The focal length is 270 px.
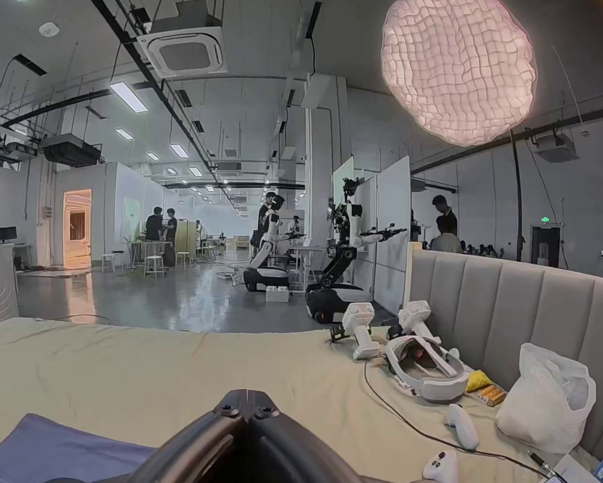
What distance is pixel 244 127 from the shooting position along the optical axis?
739.8cm

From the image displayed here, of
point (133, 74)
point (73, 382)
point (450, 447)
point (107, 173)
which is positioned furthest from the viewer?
point (107, 173)

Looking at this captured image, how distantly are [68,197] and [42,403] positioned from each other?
804.2 cm

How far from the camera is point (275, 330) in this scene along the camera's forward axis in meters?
2.419

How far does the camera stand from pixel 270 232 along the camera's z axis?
408.9cm

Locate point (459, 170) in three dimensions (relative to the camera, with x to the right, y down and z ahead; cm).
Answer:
(504.8, -232.1, 744.0)

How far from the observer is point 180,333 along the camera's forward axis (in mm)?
917

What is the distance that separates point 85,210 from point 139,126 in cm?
283.3

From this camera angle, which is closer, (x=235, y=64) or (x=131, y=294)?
(x=131, y=294)

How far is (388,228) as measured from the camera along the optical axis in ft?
9.029

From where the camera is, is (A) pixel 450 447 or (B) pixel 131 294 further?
(B) pixel 131 294

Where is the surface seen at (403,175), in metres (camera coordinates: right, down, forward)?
(1.135, -0.735, 2.800)

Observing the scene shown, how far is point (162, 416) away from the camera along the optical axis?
419 millimetres

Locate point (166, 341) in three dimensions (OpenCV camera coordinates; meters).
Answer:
(-0.482, 0.359, 0.822)

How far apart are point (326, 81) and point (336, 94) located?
2.378m

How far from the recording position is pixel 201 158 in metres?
7.047

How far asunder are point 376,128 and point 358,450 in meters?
7.690

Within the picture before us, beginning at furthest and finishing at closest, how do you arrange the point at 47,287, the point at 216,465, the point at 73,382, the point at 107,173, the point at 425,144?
1. the point at 425,144
2. the point at 107,173
3. the point at 47,287
4. the point at 73,382
5. the point at 216,465

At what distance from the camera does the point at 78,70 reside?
128.26 inches

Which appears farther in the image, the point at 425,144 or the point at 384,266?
the point at 425,144

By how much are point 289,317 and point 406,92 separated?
2431 mm

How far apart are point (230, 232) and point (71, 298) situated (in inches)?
179.25

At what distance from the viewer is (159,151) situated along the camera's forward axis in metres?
6.726
